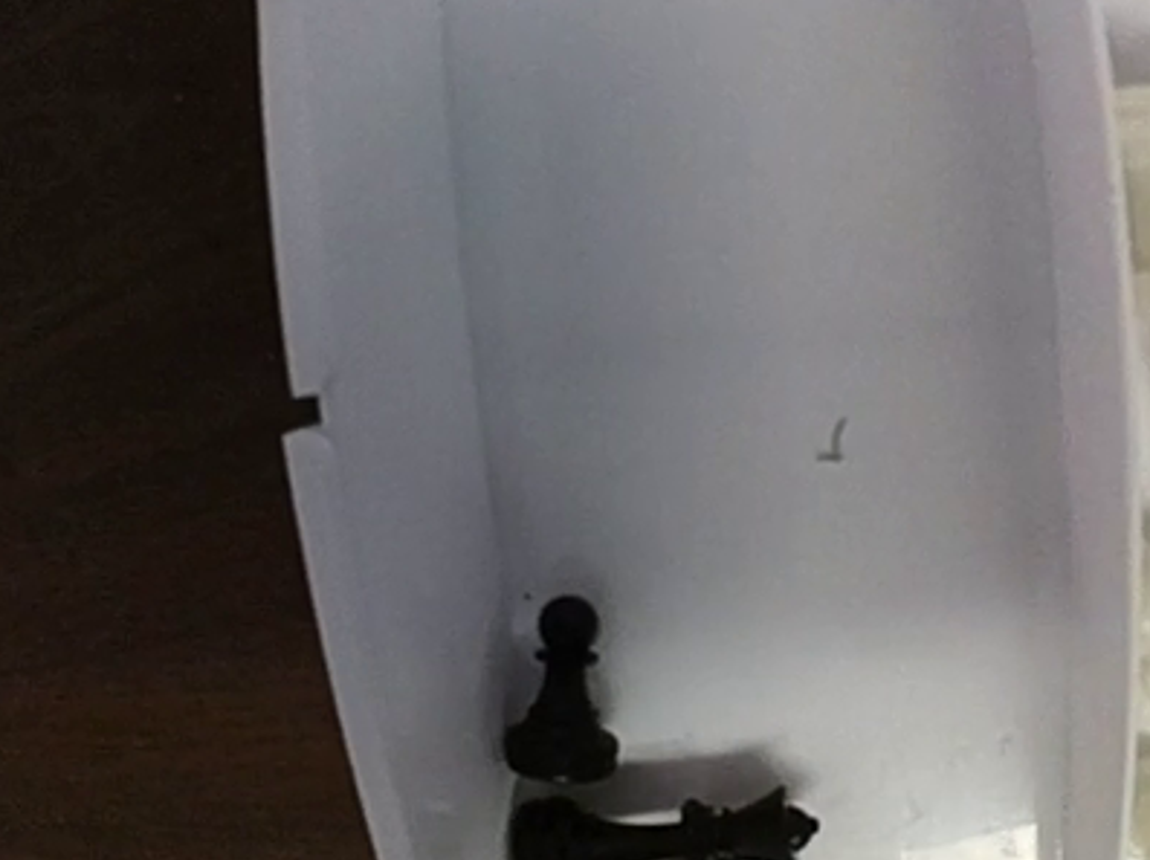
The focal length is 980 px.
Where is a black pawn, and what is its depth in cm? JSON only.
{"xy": [560, 742], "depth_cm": 12.4}
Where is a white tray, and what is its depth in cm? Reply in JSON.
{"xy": [682, 4], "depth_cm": 11.8}
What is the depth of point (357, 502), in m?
0.10
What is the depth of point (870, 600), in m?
0.12
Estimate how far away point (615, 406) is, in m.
0.13
